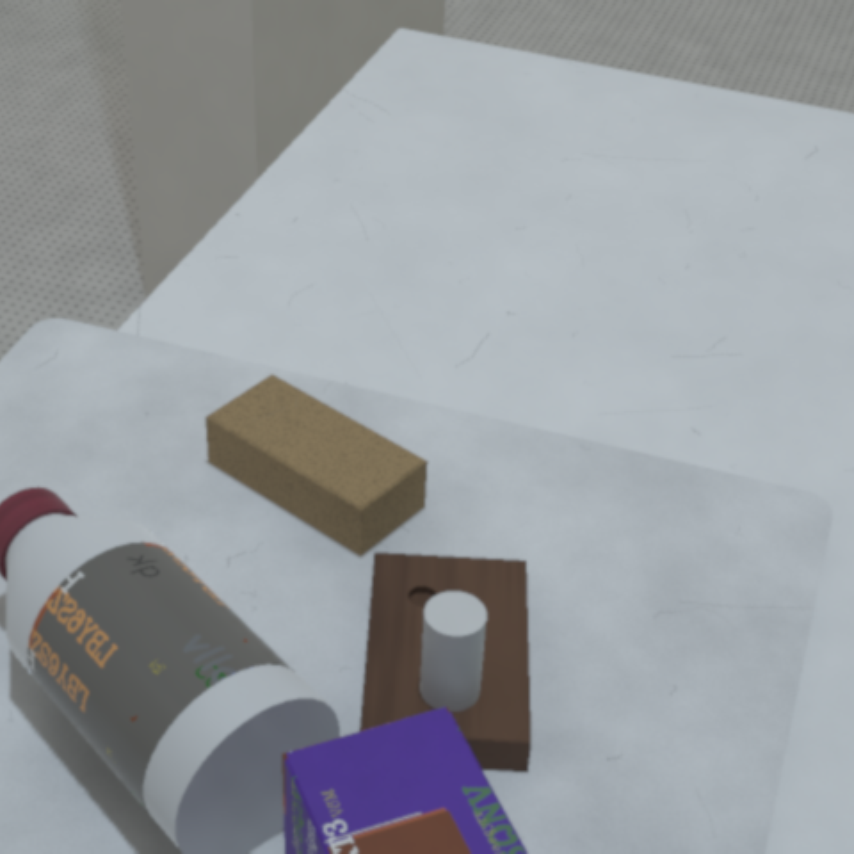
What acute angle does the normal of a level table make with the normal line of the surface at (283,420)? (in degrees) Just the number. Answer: 0
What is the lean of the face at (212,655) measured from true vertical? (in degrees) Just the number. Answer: 84
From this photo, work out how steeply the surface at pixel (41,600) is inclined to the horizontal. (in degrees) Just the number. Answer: 46
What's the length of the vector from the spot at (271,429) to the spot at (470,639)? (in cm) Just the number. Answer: 13.5
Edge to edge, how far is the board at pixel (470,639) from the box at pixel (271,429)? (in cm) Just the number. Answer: 1.1
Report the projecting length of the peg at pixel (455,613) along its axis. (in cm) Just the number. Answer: 3.2
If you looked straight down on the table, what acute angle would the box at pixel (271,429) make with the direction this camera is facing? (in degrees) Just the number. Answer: 52
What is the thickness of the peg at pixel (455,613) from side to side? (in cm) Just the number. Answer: 1.8
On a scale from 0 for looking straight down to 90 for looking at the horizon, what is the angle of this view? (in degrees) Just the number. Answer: 51
